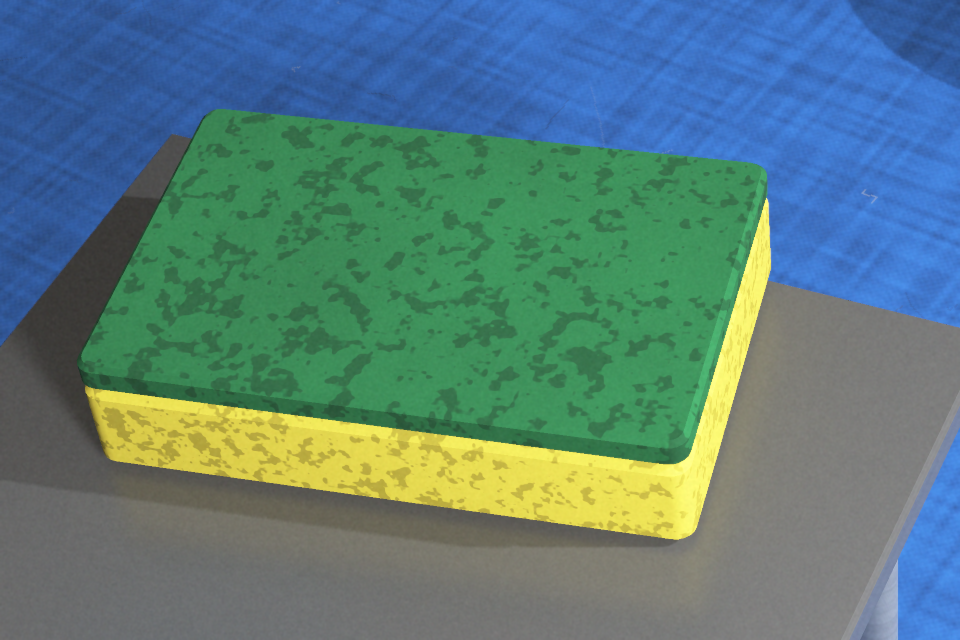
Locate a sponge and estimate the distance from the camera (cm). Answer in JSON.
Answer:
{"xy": [437, 320], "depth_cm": 47.6}

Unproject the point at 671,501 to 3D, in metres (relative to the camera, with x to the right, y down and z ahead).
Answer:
(0.033, 0.031, 0.459)

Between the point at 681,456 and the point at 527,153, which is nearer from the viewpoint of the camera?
the point at 681,456

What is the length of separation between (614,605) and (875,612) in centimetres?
9.6

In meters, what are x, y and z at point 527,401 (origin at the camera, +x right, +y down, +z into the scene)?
(0.008, 0.014, 0.459)

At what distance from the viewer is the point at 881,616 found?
21.15 inches

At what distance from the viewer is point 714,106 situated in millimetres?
675

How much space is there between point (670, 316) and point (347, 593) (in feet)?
0.243

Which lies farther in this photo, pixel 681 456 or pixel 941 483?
pixel 941 483

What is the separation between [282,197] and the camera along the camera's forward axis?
0.504m

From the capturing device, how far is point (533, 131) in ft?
2.218

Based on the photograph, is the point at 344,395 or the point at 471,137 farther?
the point at 471,137

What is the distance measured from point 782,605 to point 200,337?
11.3cm

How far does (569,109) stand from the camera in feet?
2.233

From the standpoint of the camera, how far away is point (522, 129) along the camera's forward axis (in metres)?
0.677

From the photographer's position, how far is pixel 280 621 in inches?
18.29

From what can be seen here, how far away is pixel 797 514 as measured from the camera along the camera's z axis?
18.47 inches

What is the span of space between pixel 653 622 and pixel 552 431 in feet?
0.120
